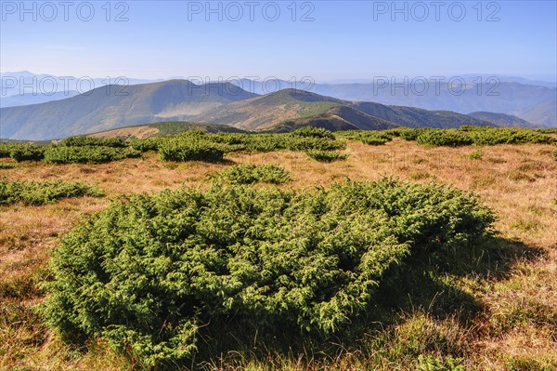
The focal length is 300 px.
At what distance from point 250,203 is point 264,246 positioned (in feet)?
5.43

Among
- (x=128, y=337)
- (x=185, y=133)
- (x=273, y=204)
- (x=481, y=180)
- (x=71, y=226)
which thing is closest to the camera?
(x=128, y=337)

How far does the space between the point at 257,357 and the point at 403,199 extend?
161 inches

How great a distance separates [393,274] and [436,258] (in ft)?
5.53

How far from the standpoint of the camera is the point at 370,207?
21.3ft

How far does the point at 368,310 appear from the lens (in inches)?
176

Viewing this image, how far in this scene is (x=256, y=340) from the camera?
400 cm

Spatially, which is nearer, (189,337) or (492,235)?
(189,337)

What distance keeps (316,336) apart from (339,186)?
3.98 metres

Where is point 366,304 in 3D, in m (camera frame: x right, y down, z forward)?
(1.14, 1.54, 3.93)

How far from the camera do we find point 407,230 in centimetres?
550

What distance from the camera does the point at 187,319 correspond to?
390 cm

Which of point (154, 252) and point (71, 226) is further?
point (71, 226)

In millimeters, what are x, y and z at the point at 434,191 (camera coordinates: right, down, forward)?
(3440, 122, 6668)

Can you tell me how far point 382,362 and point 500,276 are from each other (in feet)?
10.7

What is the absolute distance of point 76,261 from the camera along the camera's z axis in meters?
4.59

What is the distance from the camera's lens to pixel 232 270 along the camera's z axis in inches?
163

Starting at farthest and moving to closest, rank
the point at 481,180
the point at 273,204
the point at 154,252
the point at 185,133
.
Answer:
1. the point at 185,133
2. the point at 481,180
3. the point at 273,204
4. the point at 154,252

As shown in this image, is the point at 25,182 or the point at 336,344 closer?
the point at 336,344

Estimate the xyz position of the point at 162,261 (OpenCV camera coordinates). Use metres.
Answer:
(-1.55, 1.02, 4.08)

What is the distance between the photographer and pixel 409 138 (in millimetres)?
26000

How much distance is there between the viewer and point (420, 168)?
14.8 m

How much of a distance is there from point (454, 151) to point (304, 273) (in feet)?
63.2
